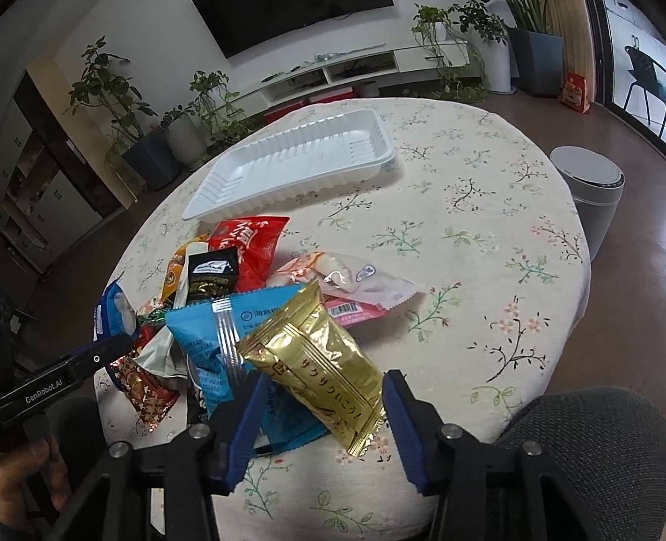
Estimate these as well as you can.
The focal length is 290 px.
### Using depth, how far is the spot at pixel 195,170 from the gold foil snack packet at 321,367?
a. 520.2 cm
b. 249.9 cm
b

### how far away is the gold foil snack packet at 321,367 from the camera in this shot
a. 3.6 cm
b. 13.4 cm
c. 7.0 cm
b

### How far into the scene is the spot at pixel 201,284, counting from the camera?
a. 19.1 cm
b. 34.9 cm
a

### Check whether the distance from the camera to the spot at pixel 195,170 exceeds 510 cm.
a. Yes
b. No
b

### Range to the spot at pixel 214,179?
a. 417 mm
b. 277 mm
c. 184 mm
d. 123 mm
a

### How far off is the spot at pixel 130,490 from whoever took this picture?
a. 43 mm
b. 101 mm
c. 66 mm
a

